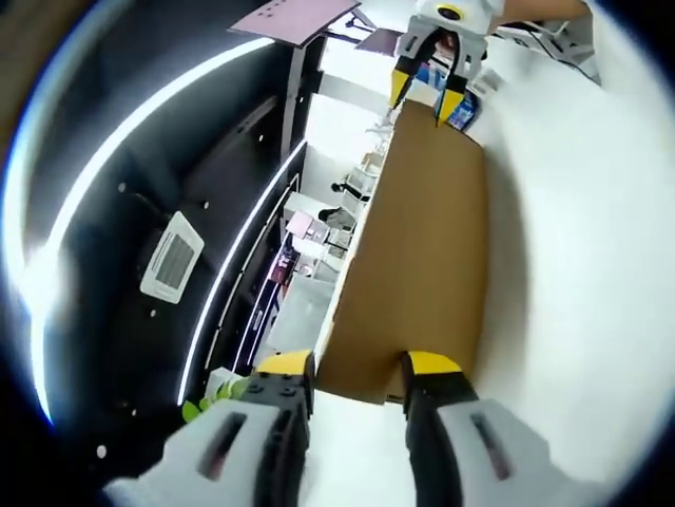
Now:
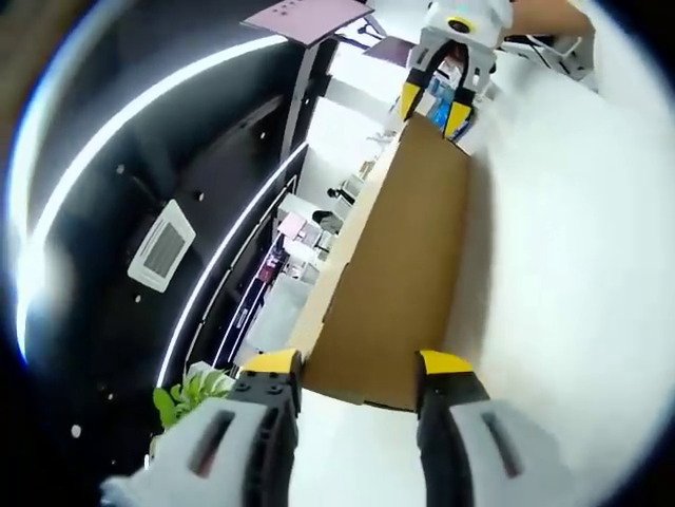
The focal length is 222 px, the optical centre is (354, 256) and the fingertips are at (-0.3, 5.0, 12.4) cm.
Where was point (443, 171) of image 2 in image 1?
[453, 160]
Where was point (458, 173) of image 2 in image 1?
[472, 163]
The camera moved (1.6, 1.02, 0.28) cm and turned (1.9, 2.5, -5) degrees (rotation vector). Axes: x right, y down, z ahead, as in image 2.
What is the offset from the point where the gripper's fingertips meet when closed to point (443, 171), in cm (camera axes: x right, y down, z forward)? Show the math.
In image 1: (453, 160)
Lens distortion: too large to triangulate
Estimated depth ≈ 19.9 cm
Right of the camera ≈ 9.0 cm
Down from the camera ≈ -8.5 cm
Offset = (right, down, depth) − fingertips = (9.0, -8.5, 19.9) − (-0.3, 5.0, 12.4) = (9.3, -13.5, 7.5) cm
Between the fingers? no
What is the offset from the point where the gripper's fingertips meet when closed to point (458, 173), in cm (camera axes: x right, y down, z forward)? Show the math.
In image 1: (472, 163)
Lens distortion: too large to triangulate
Estimated depth ≈ 21.0 cm
Right of the camera ≈ 11.3 cm
Down from the camera ≈ -9.0 cm
Offset = (right, down, depth) − fingertips = (11.3, -9.0, 21.0) − (-0.3, 5.0, 12.4) = (11.6, -14.0, 8.6) cm
Between the fingers? no
